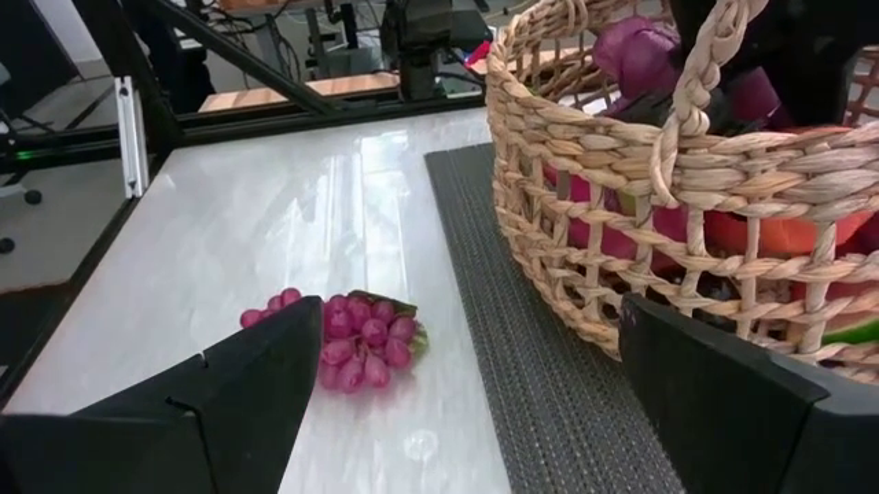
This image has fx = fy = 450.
Left or right: which way must the jaws travel to line up with the basket at (758, 176)? -> Right
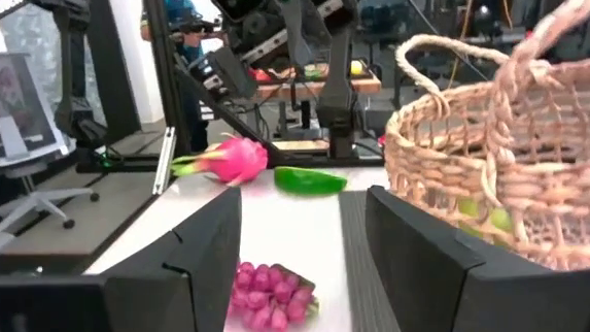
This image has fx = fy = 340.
Left or right: which way must the jaws travel to line up with the basket at (529, 145)? -> Right
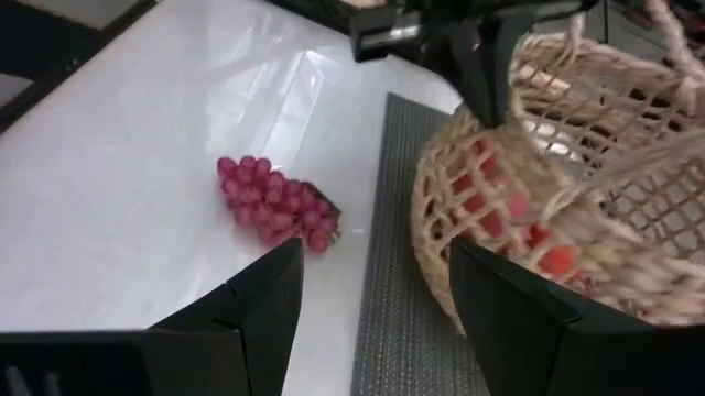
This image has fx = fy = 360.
Left or right: which way must the jaws travel to line up with the basket at (568, 188)? -> Right
